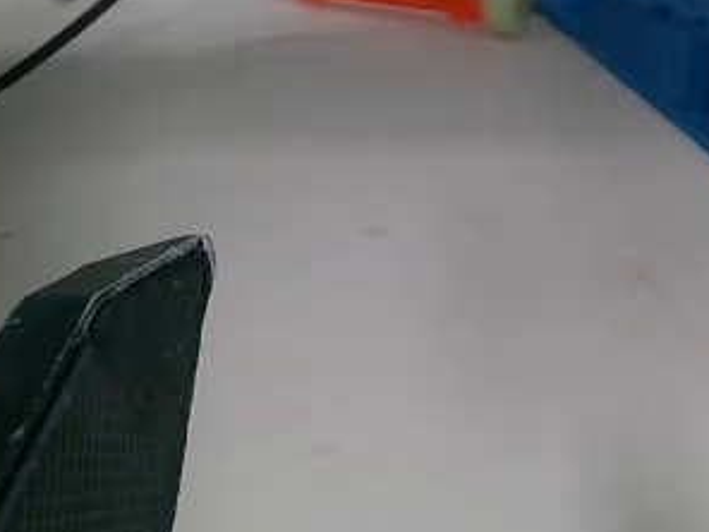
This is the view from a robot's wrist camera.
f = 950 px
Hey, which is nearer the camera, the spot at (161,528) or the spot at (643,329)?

spot at (161,528)

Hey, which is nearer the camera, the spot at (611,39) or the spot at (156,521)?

spot at (156,521)

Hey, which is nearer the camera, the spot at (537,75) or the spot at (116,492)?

spot at (116,492)

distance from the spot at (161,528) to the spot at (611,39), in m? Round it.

0.30

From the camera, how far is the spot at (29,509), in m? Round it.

0.06

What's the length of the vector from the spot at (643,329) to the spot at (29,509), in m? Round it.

0.22

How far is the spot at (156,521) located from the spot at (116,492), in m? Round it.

0.01

